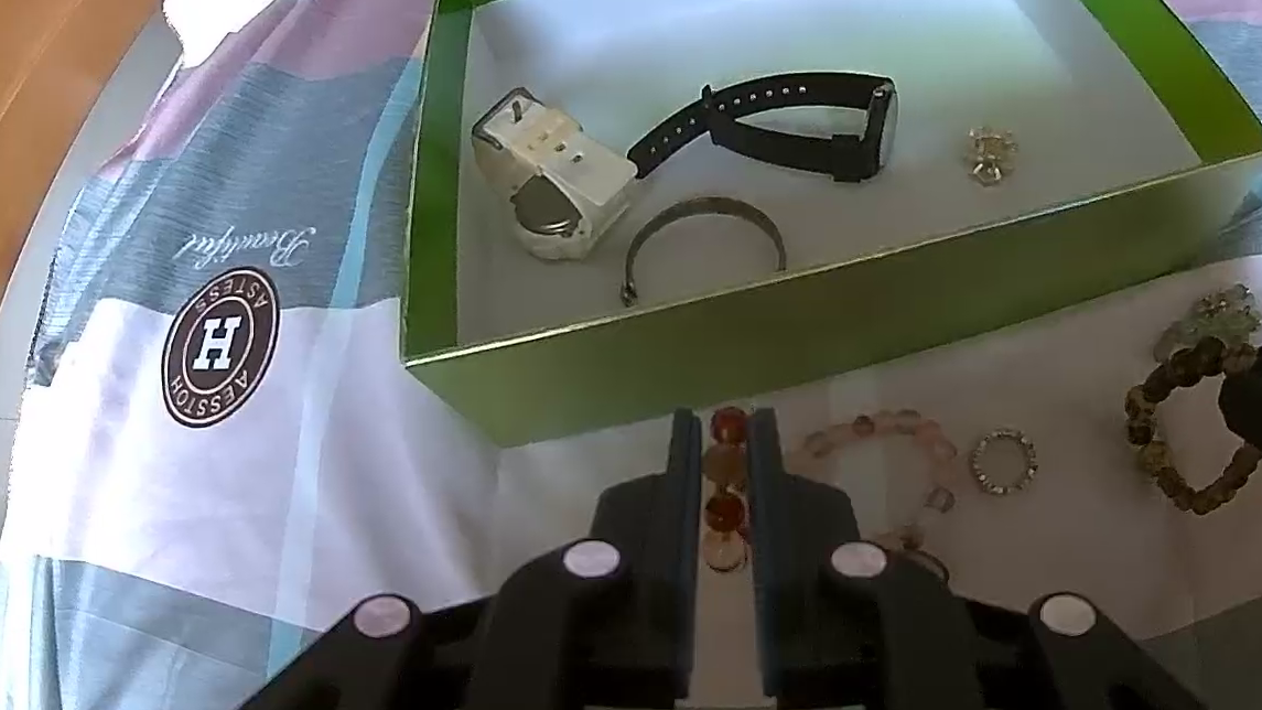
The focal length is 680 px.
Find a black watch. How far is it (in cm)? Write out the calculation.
Location: (843, 156)
Endpoints: (660, 123), (894, 127)
Apparent size = sqrt((894 - 660)**2 + (127 - 123)**2) = 234 px
Real size ~ 9.1 cm
Distance = focal length * real size / apparent size = 680 * 9.1 / 234 = 26.4 cm
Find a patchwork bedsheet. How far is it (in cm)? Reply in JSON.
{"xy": [170, 559], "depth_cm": 19.2}
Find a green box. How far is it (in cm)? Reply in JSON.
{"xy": [801, 325], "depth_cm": 18.0}
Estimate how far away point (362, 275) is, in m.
0.257
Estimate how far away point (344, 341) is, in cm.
24.1
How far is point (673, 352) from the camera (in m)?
0.176
